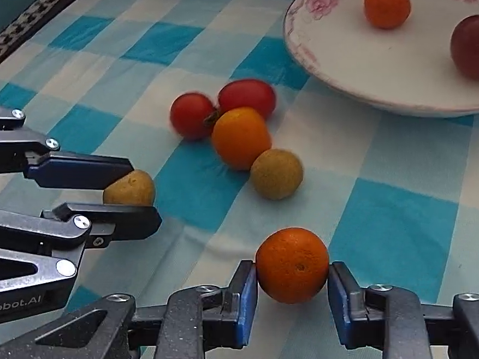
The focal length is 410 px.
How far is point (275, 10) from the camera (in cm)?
33.0
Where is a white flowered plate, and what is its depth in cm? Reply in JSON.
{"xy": [402, 70], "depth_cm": 25.2}
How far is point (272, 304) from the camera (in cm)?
17.3
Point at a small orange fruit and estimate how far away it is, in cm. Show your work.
Location: (293, 259)
Edges: (292, 227), (292, 303)
Span in the image = 303 - 227 = 76 px
Actual span: about 2.7 cm
Depth = focal length * actual span / span in the image = 410 * 2.7 / 76 = 14.6 cm
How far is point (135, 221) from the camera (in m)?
0.175
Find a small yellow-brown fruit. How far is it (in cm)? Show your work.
Location: (277, 171)
Edges: (258, 192), (295, 155)
Span in the image = sqrt((295 - 258)^2 + (192 - 155)^2) = 52 px
Actual span: about 2.6 cm
Depth = focal length * actual span / span in the image = 410 * 2.6 / 52 = 20.5 cm
